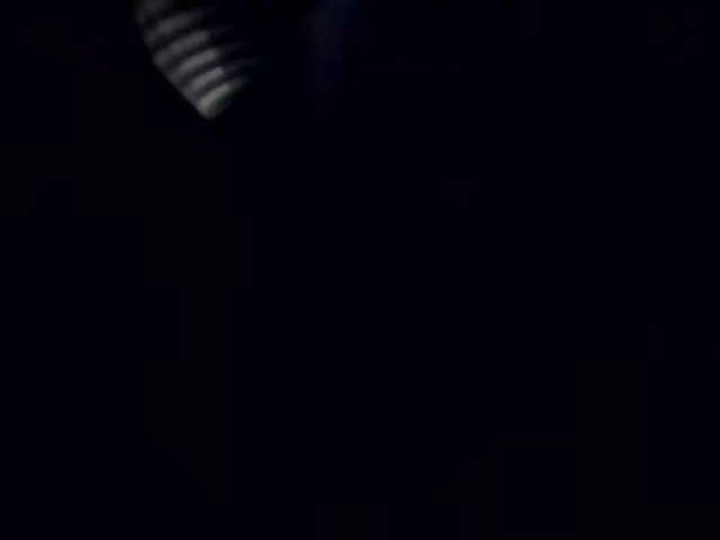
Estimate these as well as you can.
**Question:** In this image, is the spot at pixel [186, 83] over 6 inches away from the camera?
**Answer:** no

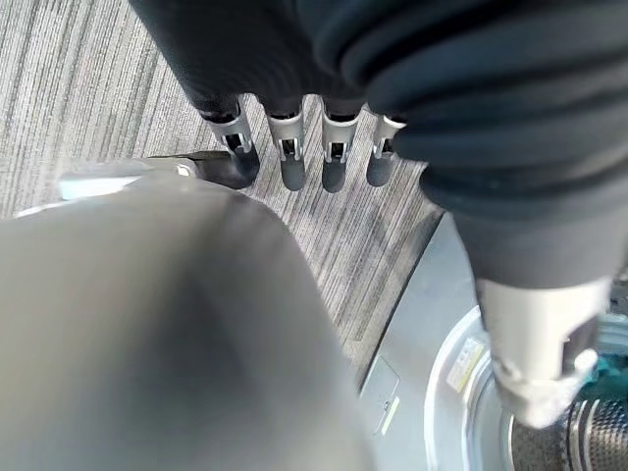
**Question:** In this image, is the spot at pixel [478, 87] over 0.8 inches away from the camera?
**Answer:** yes

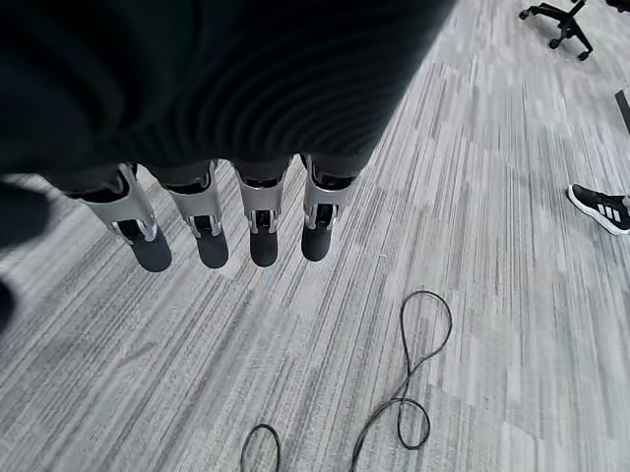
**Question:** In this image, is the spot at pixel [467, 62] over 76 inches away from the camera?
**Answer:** no

